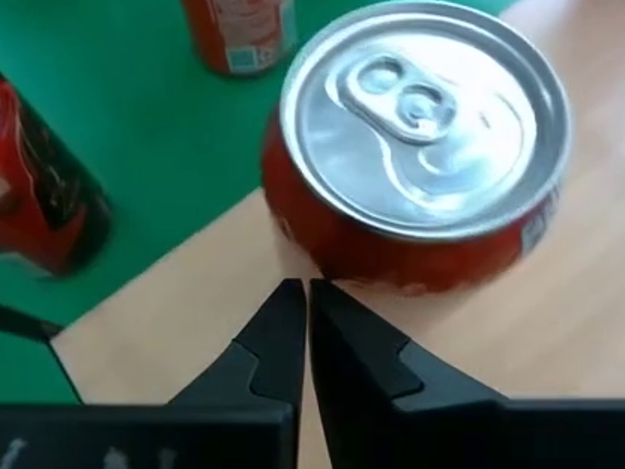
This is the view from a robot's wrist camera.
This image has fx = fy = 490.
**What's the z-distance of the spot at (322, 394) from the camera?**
9.4cm.

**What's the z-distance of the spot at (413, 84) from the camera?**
10.5cm.

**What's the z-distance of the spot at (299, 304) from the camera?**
9.0cm.

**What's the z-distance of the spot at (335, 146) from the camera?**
10.2cm.

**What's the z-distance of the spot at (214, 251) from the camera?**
21.3cm.

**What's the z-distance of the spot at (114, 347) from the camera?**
19.8cm.

